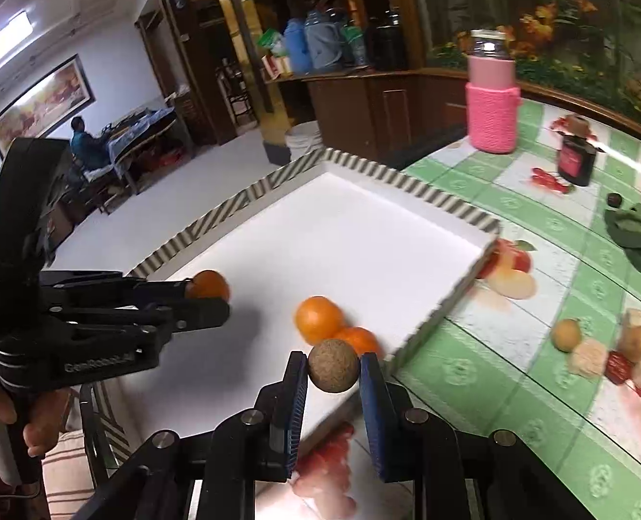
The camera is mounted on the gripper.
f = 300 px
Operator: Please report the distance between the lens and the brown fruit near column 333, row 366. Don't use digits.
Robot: eleven centimetres
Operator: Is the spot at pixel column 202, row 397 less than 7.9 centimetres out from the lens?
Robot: no
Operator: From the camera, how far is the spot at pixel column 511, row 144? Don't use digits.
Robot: thirty-five centimetres
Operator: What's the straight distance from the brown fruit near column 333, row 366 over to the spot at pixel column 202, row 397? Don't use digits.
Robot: thirteen centimetres
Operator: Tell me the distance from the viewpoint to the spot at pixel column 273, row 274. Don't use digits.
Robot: twenty-six centimetres
